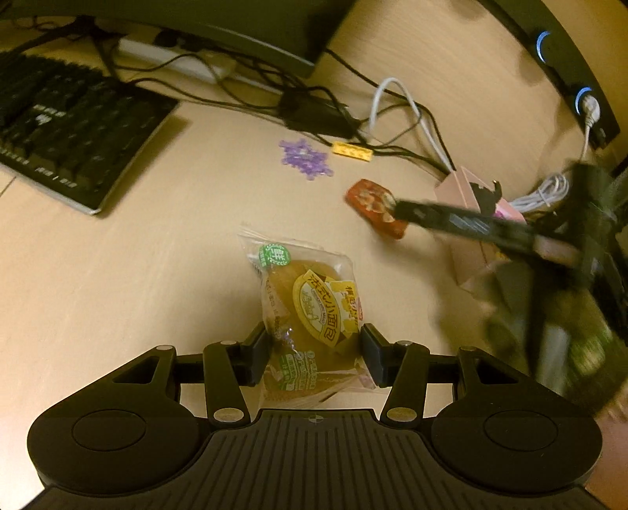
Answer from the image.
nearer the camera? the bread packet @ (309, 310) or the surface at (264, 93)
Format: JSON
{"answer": "bread packet @ (309, 310)"}
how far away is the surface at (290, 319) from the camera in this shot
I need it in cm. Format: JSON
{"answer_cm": 13.4}
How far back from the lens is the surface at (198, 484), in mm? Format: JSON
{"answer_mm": 39}
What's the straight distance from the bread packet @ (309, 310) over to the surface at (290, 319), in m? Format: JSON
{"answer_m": 0.010}
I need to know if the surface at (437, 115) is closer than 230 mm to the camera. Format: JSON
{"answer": false}
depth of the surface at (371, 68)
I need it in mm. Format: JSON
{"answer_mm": 356}
